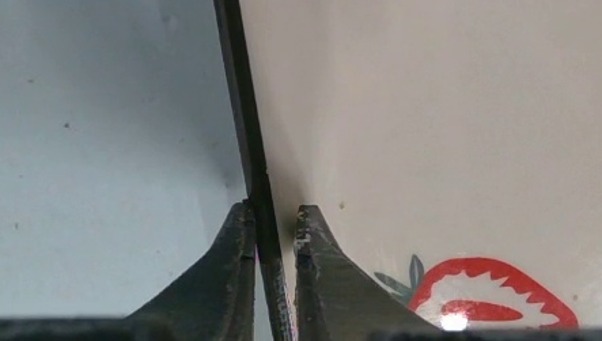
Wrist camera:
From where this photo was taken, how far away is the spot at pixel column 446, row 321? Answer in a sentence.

The spot at pixel column 446, row 321 sits 7.1 inches from the camera.

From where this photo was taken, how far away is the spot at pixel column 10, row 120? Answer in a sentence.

The spot at pixel column 10, row 120 sits 5.7 inches from the camera.

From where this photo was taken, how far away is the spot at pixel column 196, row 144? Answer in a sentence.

The spot at pixel column 196, row 144 sits 6.0 inches from the camera.

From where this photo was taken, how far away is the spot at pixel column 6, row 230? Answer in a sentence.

The spot at pixel column 6, row 230 sits 6.1 inches from the camera.

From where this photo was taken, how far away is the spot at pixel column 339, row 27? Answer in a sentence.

The spot at pixel column 339, row 27 sits 5.6 inches from the camera.

